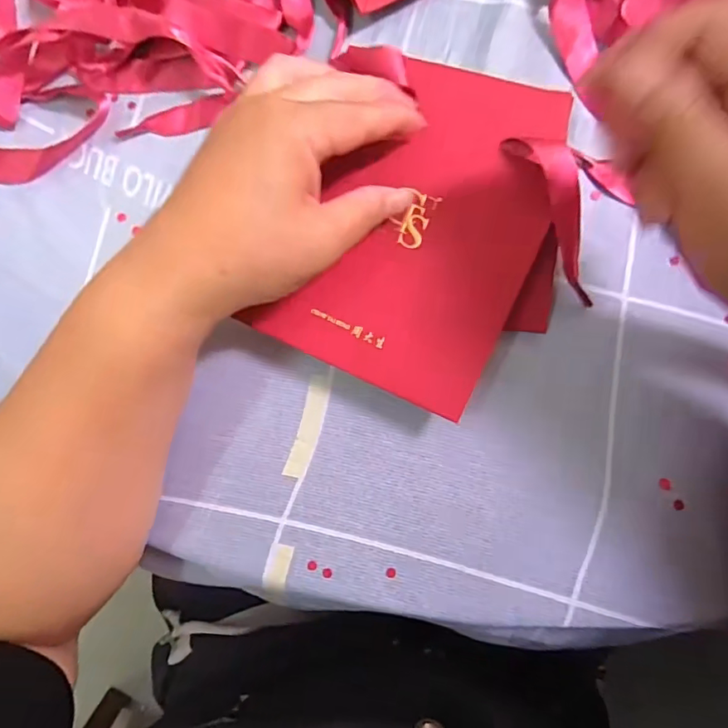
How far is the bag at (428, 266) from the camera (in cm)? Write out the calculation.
Opposite edges: (490, 77), (373, 385)
Physical size ≈ 17.1 cm
Size in pixels = √((490 - 373)² + (385 - 77)²) = 329 px
Focal length ≈ 500 px
Depth = focal length × physical size / size in pixels = 500 × 17.1 / 329 = 26.0 cm
